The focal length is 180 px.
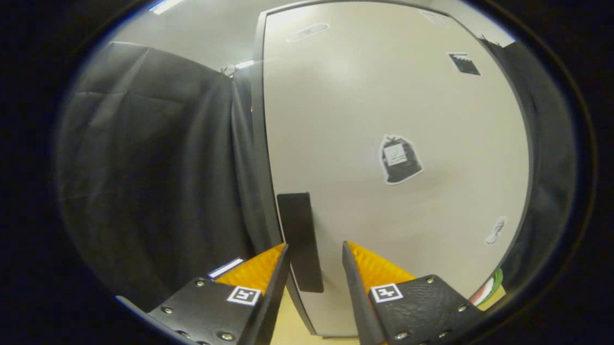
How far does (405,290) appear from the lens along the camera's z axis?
0.059 meters

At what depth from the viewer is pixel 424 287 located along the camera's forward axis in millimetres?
56

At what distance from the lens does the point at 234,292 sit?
6.5 cm

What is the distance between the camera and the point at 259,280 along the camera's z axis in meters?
0.088

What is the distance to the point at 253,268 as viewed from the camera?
0.103m

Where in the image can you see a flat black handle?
(298, 233)

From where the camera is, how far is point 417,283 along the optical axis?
6.1 cm
